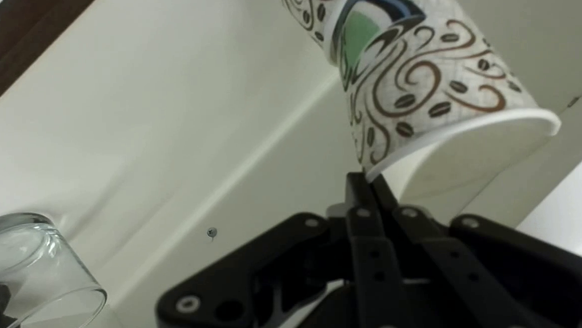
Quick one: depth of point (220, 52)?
Approximately 31.1 centimeters
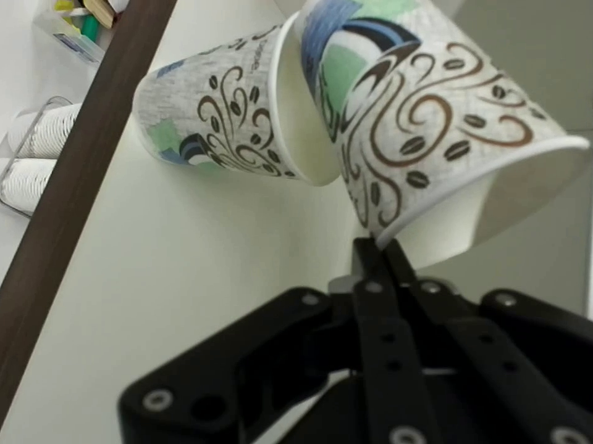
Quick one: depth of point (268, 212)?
Approximately 39.0 centimeters
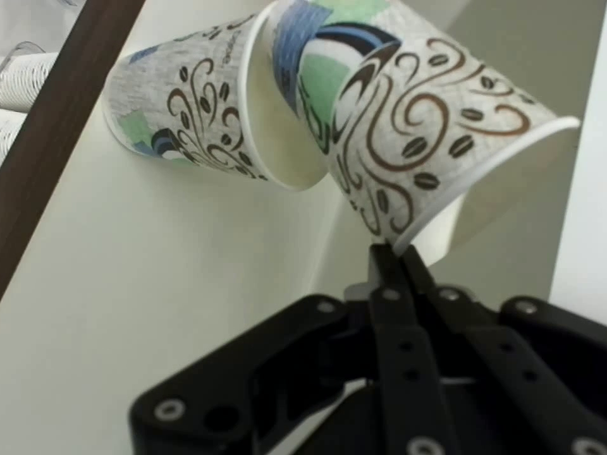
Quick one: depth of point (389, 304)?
Approximately 12.3 centimeters
